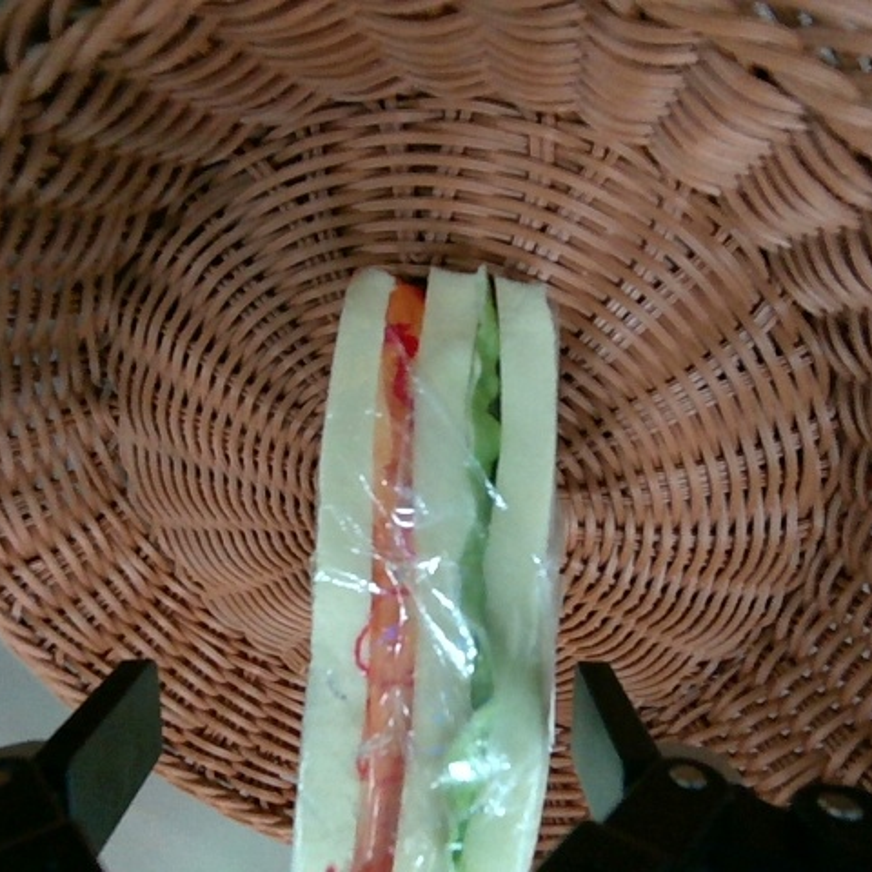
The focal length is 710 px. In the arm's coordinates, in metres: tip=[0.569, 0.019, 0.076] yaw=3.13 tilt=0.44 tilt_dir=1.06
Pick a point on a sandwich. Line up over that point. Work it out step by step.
Sandwich: at (429, 656)
Spot straight below the gripper: (372, 671)
Offset right in the image ≈ 0.016 m
Offset up in the image ≈ 0.020 m
Image right, in the arm's axes = (cos(yaw), sin(yaw)) = (cos(3.13), sin(3.13)) = (-1.000, 0.012)
Image up, in the arm's axes = (-sin(yaw), cos(yaw)) = (-0.012, -1.000)
Move = offset right * image right + offset up * image up = 0.016 * (-1.000, 0.012) + 0.020 * (-0.012, -1.000) = (-0.016, -0.020) m
Goal = tip + move = (0.569, 0.019) + (-0.016, -0.020) = (0.553, -0.001) m
Distance to move = sqrt((-0.016)^2 + (-0.020)^2) = 0.026 m
Lined up before the move (within 0.02 m)? 0.026 >= 0.02, so no
